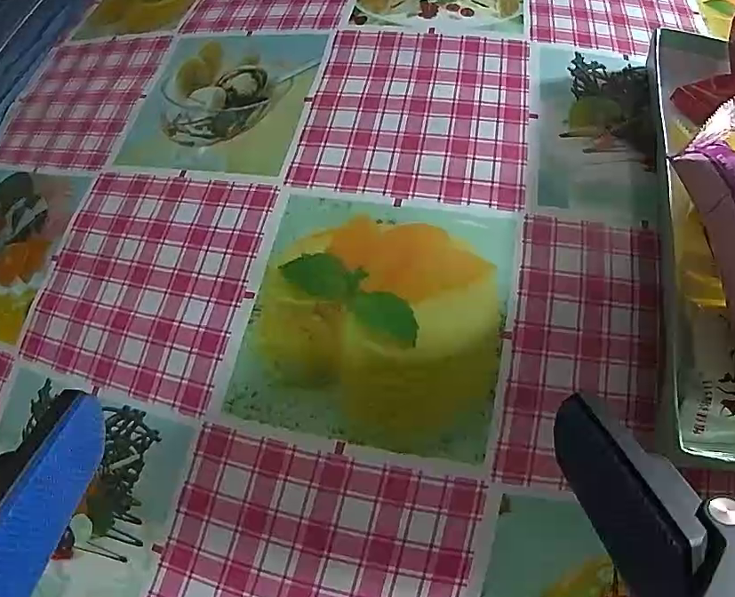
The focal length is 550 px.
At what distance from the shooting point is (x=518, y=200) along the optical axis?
0.26 meters

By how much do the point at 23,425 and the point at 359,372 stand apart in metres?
0.18

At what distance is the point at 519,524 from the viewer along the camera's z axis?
0.20 m

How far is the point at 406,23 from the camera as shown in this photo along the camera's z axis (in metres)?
0.32

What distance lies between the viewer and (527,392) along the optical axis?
0.22m

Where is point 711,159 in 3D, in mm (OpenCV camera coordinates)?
(124, -45, 161)

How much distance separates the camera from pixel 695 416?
0.18 m

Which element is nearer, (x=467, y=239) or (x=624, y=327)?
(x=624, y=327)

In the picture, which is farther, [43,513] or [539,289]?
[539,289]

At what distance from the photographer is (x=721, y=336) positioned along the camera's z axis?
0.19 metres

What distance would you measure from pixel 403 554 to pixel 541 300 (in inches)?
4.78

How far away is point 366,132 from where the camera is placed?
0.934 feet

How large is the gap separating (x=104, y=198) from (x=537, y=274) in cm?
24.3

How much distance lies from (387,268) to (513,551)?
5.35 inches

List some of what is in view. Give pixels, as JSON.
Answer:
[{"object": "shallow pale-green box", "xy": [667, 129]}]

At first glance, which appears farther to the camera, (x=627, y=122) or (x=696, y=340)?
(x=627, y=122)

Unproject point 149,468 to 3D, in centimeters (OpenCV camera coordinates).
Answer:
(-9.6, 7.8, 22.3)

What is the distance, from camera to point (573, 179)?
25.5 cm
